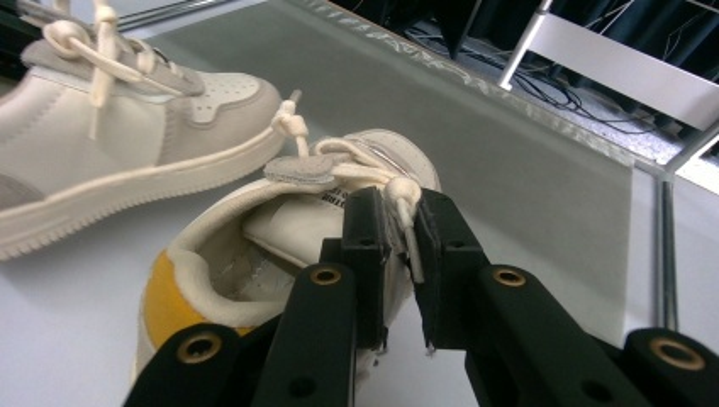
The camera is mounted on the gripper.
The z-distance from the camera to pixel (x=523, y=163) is 32 cm.
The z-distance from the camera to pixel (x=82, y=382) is 15 cm.
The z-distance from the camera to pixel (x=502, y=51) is 191 cm.
